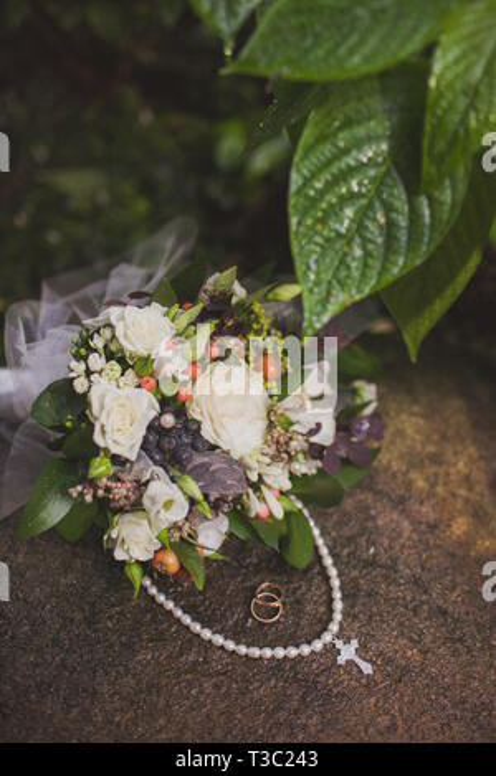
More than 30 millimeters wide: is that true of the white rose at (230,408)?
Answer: Yes.
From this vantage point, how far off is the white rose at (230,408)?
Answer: 721 millimeters.
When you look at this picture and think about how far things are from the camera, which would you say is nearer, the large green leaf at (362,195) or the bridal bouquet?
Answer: The large green leaf.
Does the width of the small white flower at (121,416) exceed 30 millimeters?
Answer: Yes.
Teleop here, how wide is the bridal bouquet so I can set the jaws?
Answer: 227 millimeters.
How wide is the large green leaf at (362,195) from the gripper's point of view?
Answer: 96 millimeters.
